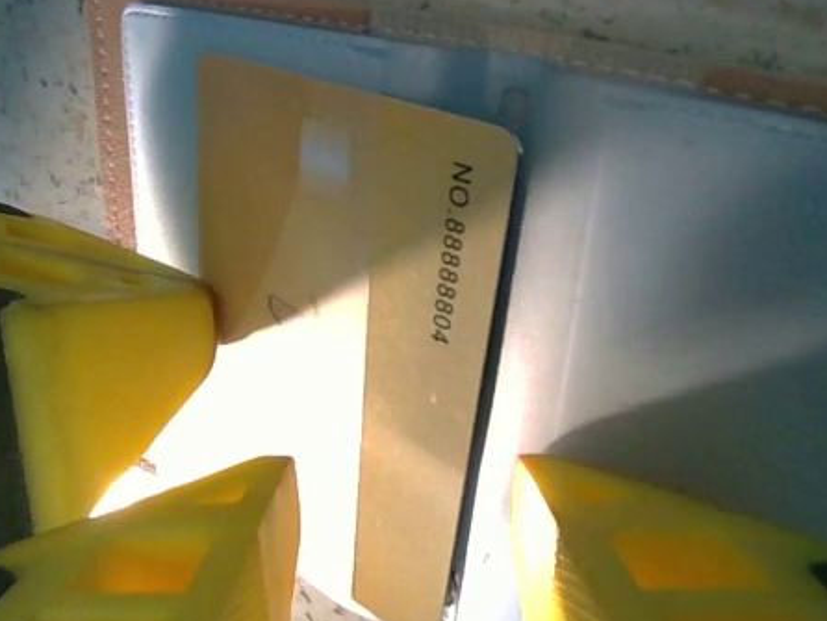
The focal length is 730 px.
sideways move needed to align with the tan credit card @ x=351, y=214 (centimeters)?
=> Probably 0.7cm left.
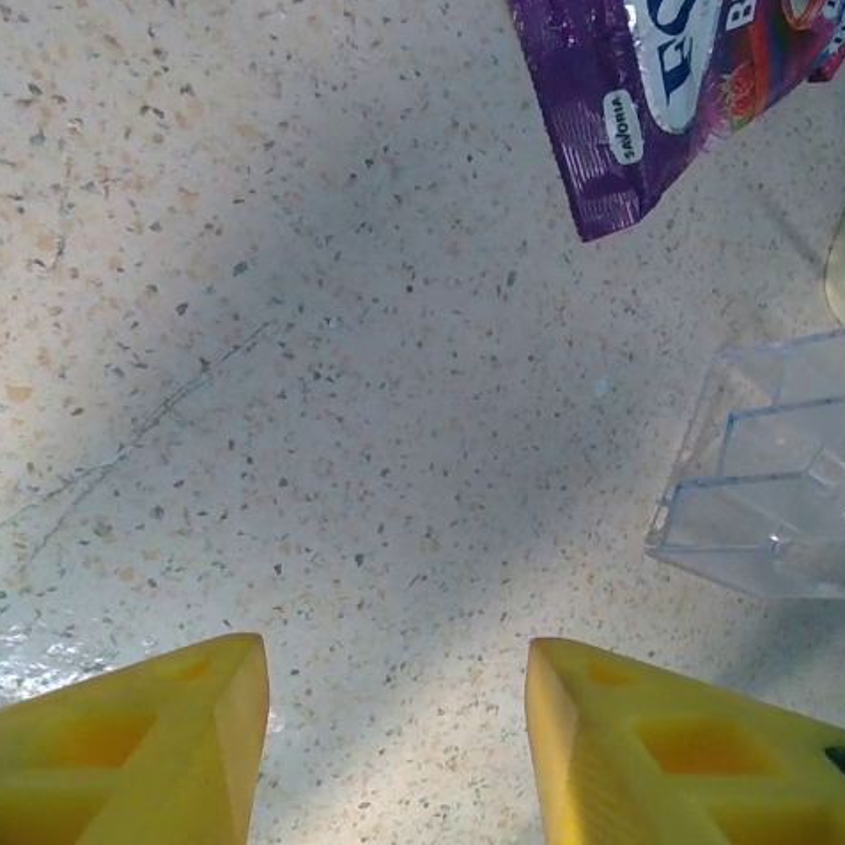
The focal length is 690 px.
sideways move needed to align with the purple snack packet @ x=643, y=78 (centimeters)?
=> Probably 7.7cm right.
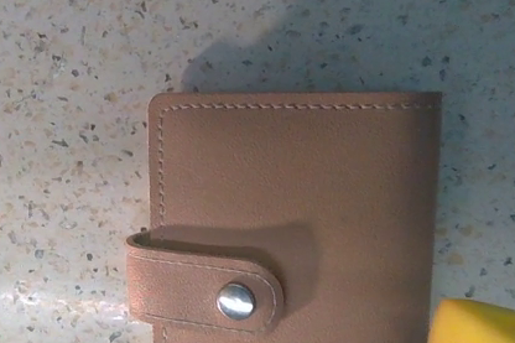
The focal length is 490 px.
sideways move needed to align with the card holder @ x=279, y=271 (centimeters)?
=> Probably 2.0cm right.
